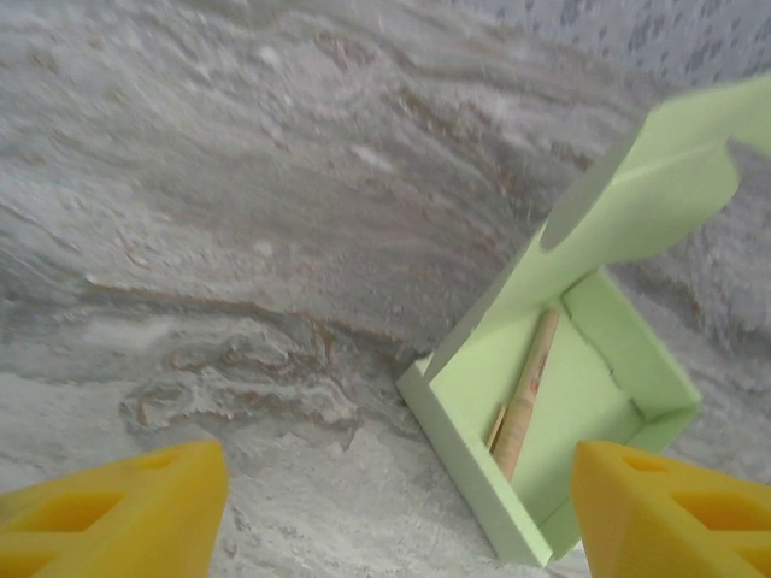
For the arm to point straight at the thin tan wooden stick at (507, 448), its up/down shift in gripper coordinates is 110 millimeters down.
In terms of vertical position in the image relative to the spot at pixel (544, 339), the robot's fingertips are further down.
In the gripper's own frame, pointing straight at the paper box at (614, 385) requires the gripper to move down.
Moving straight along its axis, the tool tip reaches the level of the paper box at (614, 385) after 191 millimeters.
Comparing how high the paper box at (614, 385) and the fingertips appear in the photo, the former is higher.
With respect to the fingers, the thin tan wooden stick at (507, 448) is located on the right.
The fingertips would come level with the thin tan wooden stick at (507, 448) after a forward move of 119 millimeters.
